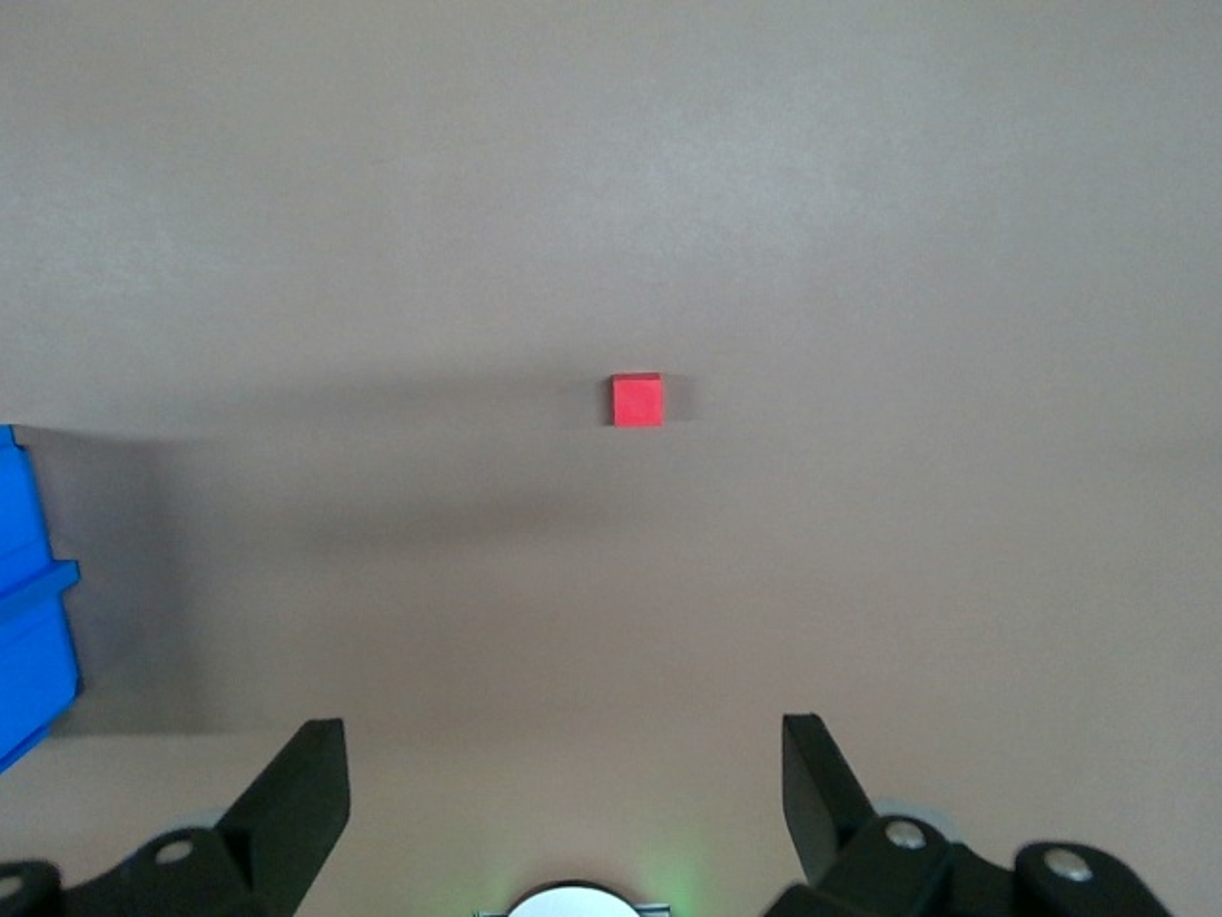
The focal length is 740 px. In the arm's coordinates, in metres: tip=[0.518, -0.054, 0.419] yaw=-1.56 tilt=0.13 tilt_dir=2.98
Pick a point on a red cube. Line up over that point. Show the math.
Red cube: at (638, 396)
Where the gripper would land: (607, 407)
Offset right in the image ≈ 0.024 m
Offset up in the image ≈ 0.013 m
Image right, in the arm's axes = (cos(yaw), sin(yaw)) = (cos(-1.56), sin(-1.56)) = (0.011, -1.000)
Image up, in the arm's axes = (-sin(yaw), cos(yaw)) = (1.000, 0.011)
Move = offset right × image right + offset up × image up = 0.024 × (0.011, -1.000) + 0.013 × (1.000, 0.011) = (0.013, -0.024) m
Target = tip + move = (0.518, -0.054) + (0.013, -0.024) = (0.531, -0.078) m
Length of the move = √(0.013² + (-0.024)²) = 0.027 m
Lined up before the move (within 0.02 m)? 0.027 ≥ 0.02, so no
